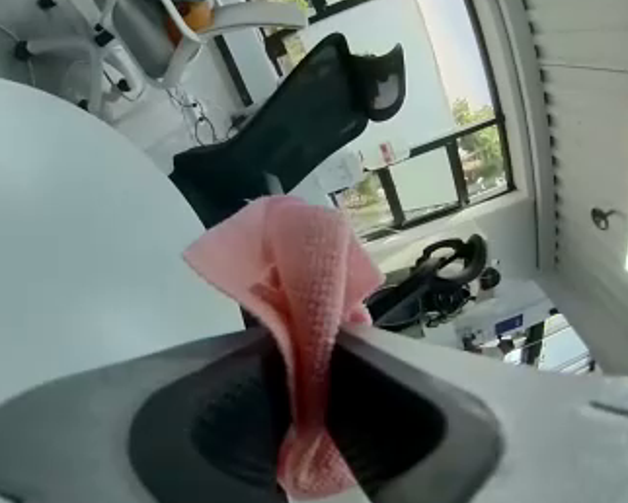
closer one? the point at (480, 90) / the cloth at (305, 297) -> cloth at (305, 297)
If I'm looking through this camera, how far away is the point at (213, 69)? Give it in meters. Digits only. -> 2.16
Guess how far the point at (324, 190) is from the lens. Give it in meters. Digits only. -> 2.72
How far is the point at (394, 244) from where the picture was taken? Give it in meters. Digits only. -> 3.40
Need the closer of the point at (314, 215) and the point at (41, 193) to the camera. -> point at (314, 215)
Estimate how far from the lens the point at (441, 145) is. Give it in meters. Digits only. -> 2.98
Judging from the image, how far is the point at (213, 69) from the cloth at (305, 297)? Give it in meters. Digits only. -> 2.74
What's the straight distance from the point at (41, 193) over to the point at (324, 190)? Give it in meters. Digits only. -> 2.62
